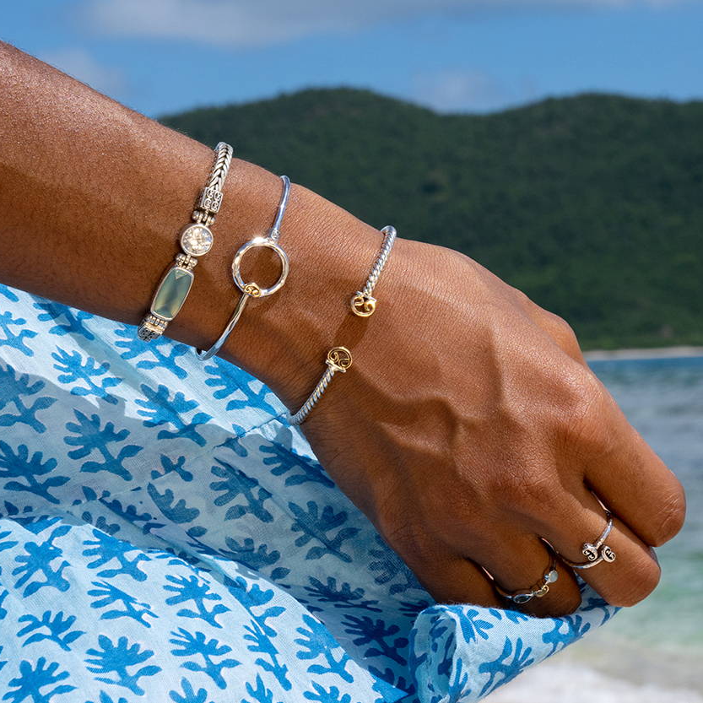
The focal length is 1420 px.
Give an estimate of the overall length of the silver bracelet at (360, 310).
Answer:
57 mm
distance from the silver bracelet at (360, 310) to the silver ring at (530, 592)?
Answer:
90 mm
